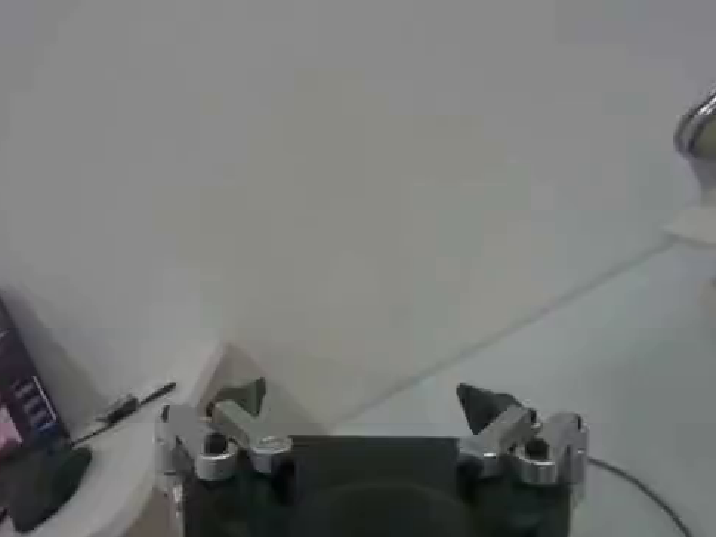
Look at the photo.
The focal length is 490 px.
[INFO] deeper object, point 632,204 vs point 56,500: Point 632,204
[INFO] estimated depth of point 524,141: 62.7 cm
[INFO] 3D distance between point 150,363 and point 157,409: 16.0 cm
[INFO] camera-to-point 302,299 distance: 68.5 cm
